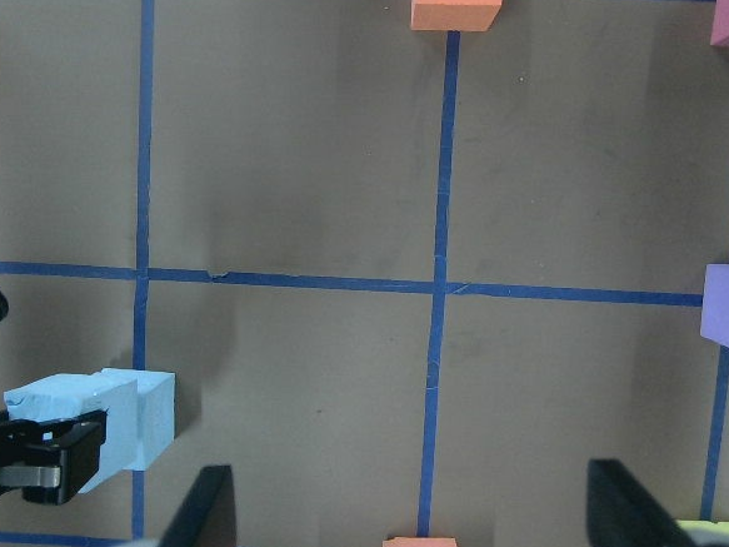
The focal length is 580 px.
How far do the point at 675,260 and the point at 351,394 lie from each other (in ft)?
0.92

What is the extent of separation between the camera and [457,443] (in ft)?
1.58

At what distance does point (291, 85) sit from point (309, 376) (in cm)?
23.4

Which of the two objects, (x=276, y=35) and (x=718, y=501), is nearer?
(x=276, y=35)

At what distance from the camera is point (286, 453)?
0.49m

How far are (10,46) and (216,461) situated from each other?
374 mm

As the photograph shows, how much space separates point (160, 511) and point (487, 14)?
47.3cm

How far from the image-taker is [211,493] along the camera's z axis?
5.11 inches

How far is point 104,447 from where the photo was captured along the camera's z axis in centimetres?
37.6

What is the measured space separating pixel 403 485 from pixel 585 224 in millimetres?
260

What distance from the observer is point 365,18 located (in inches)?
17.64

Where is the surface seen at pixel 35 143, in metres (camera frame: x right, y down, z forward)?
(-0.265, -0.105, 0.465)

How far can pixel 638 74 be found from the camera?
44.8 centimetres

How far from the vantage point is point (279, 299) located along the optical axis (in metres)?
0.47

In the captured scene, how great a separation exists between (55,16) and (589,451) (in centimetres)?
55.4

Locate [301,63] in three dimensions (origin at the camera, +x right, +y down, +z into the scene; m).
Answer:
(-0.049, -0.165, 0.453)

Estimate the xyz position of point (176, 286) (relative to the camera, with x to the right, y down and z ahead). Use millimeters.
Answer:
(-153, 10, 475)

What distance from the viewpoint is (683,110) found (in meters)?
0.45

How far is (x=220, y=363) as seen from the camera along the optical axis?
1.578 feet

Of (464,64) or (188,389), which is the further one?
(188,389)

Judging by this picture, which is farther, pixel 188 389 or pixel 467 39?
pixel 188 389
